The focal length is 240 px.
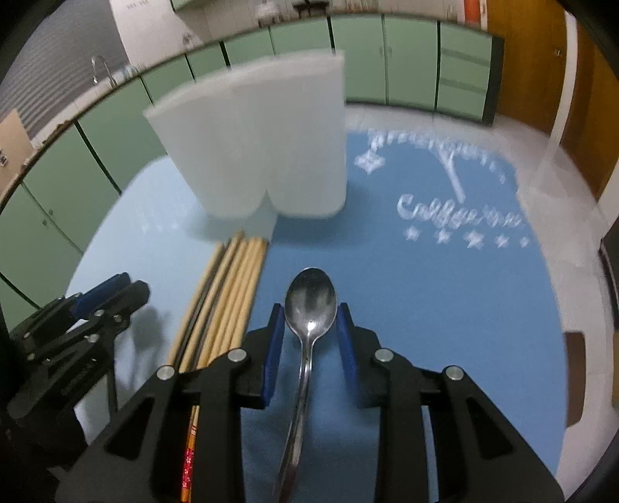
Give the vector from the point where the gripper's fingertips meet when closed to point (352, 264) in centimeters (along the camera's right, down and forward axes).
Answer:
(2.8, -2.8, 3.5)

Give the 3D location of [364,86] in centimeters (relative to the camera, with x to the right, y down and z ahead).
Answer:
(39.5, -122.0, 138.9)

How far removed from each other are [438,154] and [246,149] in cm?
20.9

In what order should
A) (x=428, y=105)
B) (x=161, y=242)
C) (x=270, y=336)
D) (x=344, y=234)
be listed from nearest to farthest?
(x=270, y=336), (x=344, y=234), (x=161, y=242), (x=428, y=105)

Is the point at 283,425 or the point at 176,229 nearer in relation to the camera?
the point at 283,425

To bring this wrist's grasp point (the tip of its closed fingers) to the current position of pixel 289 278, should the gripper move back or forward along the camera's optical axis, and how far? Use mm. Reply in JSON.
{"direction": "forward", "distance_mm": 37}

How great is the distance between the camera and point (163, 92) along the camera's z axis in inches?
41.44

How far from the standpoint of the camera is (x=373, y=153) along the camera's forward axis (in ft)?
0.785

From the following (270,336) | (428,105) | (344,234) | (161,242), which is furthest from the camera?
(428,105)

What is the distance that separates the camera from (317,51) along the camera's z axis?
49.34 inches

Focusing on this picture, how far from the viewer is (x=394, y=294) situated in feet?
0.481

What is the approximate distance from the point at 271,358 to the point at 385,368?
0.042 metres

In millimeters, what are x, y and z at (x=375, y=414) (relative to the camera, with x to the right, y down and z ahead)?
(36, 90, 106)

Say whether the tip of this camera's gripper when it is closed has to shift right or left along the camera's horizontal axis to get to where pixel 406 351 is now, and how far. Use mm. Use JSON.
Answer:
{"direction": "right", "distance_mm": 56}

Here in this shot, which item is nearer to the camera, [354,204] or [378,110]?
[354,204]

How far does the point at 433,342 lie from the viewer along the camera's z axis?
12.3cm

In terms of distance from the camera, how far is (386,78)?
127.5cm

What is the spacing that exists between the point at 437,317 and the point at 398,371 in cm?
8.2

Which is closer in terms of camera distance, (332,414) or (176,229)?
(332,414)

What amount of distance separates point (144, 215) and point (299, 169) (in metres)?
0.227

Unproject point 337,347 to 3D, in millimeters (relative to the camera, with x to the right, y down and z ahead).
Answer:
(16, 56, 133)

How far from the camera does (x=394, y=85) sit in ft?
4.255

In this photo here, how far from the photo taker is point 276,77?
9.9cm

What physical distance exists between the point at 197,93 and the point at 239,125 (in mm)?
37

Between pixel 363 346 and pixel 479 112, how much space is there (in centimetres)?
191.0

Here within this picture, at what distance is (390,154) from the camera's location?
0.234m

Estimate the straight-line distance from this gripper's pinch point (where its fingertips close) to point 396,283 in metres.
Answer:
0.062
